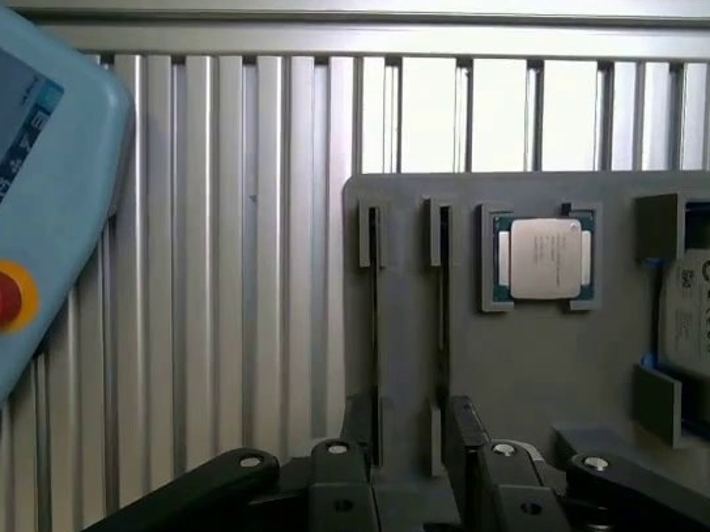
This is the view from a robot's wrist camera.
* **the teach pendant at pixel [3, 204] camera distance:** 26cm
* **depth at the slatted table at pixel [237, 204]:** 29cm
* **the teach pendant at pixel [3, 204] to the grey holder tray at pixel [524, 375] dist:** 29cm
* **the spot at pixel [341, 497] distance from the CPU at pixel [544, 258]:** 21cm
